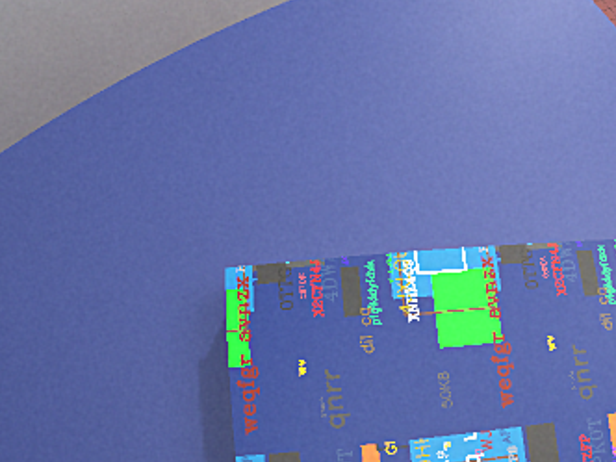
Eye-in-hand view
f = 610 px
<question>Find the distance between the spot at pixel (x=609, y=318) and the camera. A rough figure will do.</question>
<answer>approximately 25 cm</answer>
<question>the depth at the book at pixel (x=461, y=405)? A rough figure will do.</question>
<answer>approximately 24 cm</answer>
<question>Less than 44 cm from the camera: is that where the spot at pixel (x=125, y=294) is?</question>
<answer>yes</answer>
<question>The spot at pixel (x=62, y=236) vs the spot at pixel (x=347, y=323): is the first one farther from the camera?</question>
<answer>yes</answer>
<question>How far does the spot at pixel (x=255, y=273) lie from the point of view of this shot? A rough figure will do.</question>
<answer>approximately 27 cm</answer>
